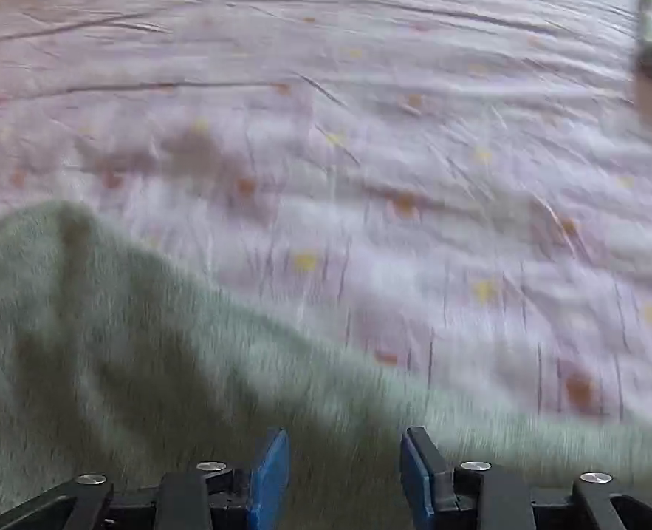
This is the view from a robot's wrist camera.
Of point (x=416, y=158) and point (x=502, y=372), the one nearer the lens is point (x=502, y=372).
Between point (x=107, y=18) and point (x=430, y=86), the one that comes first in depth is point (x=430, y=86).
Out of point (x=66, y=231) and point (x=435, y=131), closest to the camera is point (x=66, y=231).
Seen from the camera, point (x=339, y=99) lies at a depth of 0.326 metres.
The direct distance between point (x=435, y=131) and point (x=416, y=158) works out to 0.025 metres.
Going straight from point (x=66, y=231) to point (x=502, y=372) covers 0.216 metres.
